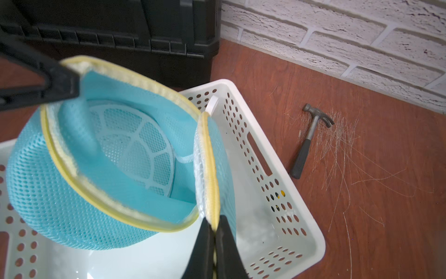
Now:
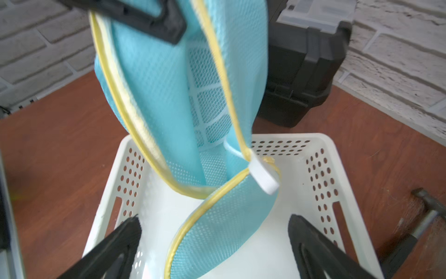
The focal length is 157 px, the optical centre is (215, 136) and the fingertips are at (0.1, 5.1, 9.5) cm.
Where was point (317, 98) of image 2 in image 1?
[210, 47]
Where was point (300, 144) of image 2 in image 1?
[210, 96]
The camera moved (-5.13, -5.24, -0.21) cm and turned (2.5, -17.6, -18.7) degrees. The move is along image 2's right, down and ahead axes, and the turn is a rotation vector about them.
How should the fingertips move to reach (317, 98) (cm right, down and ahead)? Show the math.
In image 1: (210, 47)
Lens distortion: small, but non-square pixels can throw off triangulation
Depth ~ 24.8 cm
Right of the camera ~ 16.3 cm
Down from the camera ~ -5.6 cm
From the fingertips = (right, down, depth) - fingertips = (16.3, -5.6, 24.8) - (0.1, 5.1, 9.5) = (16.2, -10.7, 15.3) cm
Between the fingers? no
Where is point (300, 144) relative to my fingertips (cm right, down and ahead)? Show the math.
In image 1: (210, 96)
Lens distortion: small, but non-square pixels can throw off triangulation
Depth ~ 26.5 cm
Right of the camera ~ 14.4 cm
Down from the camera ~ 1.2 cm
From the fingertips = (right, down, depth) - fingertips = (14.4, 1.2, 26.5) - (0.1, 5.1, 9.5) = (14.3, -3.9, 17.0) cm
Between the fingers? no
